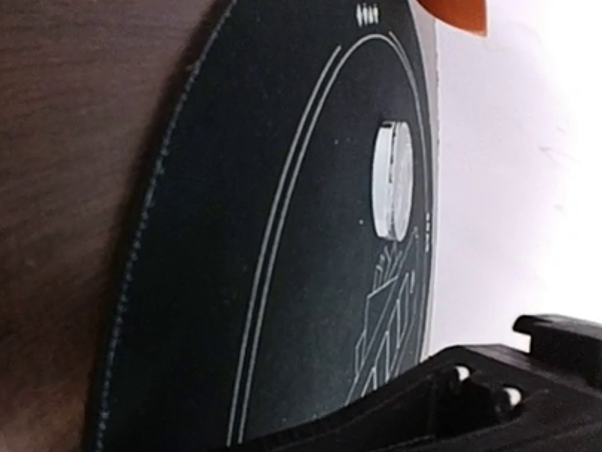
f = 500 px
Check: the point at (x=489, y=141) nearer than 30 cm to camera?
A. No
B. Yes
A. No
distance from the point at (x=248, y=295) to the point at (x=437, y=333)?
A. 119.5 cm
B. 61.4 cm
B. 61.4 cm
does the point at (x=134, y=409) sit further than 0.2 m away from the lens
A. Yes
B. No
B. No
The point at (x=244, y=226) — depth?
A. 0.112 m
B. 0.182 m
A. 0.112 m
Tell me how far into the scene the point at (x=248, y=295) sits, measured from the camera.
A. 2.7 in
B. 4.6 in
B. 4.6 in
